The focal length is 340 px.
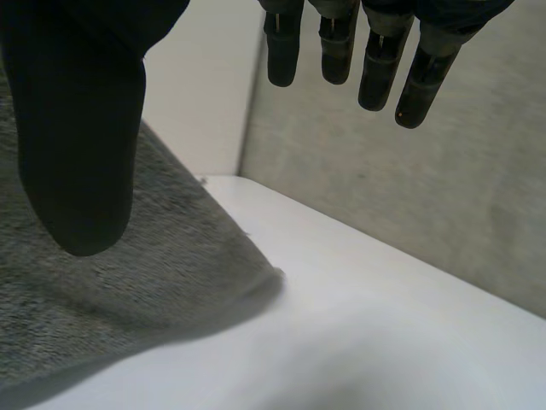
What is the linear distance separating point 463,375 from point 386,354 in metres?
0.069

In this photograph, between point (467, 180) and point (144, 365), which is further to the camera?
point (467, 180)

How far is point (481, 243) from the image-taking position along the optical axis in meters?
0.491

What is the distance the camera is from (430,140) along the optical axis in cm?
53.7

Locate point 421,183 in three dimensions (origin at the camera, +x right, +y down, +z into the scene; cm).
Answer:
(24.9, -3.1, 55.2)

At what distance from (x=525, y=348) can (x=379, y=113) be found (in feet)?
1.334

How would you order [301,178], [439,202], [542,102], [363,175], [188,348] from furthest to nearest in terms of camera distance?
[301,178], [363,175], [439,202], [542,102], [188,348]

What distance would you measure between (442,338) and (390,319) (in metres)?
0.052

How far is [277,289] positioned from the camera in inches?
14.26

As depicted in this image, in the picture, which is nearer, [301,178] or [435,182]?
[435,182]

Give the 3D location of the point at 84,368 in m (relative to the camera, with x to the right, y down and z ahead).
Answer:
(-0.122, 0.109, 0.219)

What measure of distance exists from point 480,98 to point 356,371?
16.91 inches

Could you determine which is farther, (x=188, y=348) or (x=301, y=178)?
(x=301, y=178)

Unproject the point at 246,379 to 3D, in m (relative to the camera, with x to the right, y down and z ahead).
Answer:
(-0.016, 0.126, 0.237)

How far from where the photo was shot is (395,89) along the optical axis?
576 millimetres

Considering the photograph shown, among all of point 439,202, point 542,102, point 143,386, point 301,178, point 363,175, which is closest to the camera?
point 143,386

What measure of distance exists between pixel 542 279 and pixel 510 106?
237 mm

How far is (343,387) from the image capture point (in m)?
0.248

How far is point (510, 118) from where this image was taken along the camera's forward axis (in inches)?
18.01

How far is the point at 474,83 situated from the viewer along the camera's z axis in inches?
19.20

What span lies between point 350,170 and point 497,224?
26.2 cm

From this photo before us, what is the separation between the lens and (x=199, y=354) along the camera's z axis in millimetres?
251

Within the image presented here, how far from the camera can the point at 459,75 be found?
50.2cm
